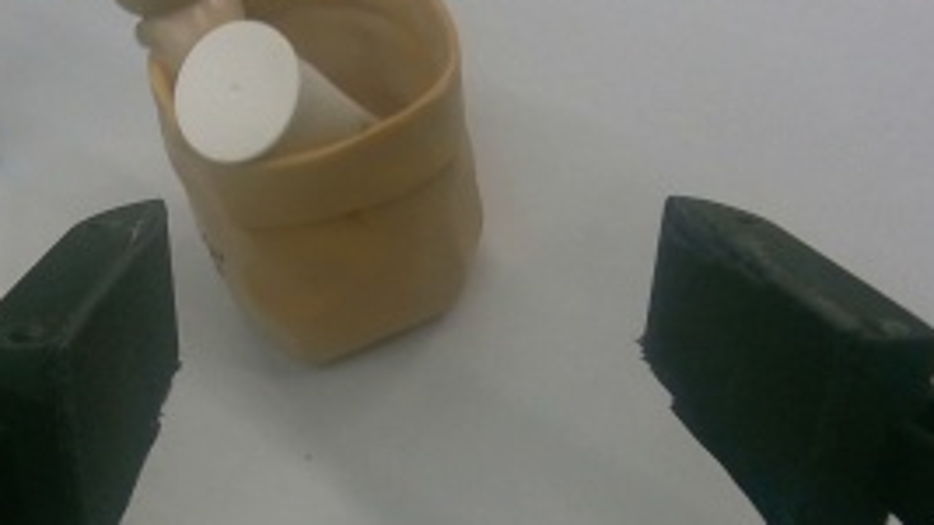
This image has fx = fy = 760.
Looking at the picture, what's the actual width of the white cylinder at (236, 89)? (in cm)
Somewhere near 2.8 centimeters.
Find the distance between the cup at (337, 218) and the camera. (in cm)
About 15.6 centimeters.
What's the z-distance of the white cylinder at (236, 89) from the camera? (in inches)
I'd say 5.6 inches.
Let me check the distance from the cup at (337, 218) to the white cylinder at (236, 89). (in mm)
They're about 33 millimeters apart.
